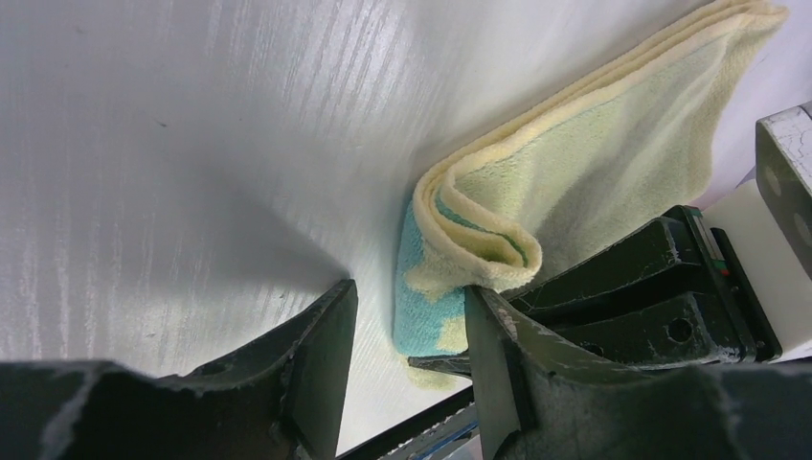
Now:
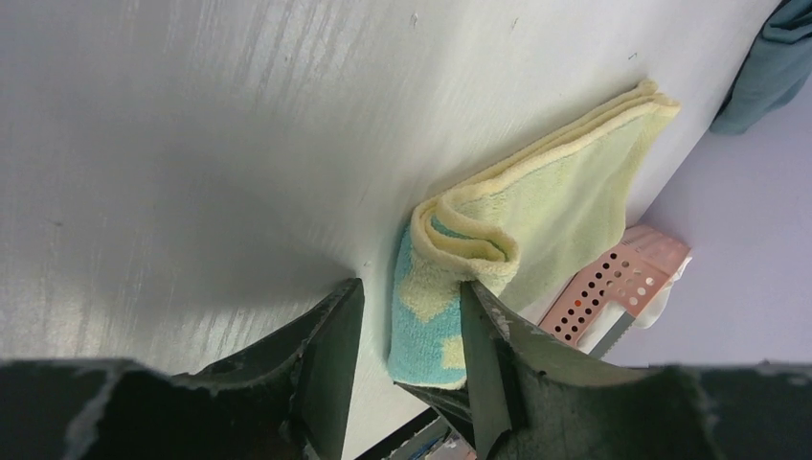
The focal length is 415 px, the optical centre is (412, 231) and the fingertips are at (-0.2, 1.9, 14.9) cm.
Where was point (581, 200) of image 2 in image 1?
[641, 149]
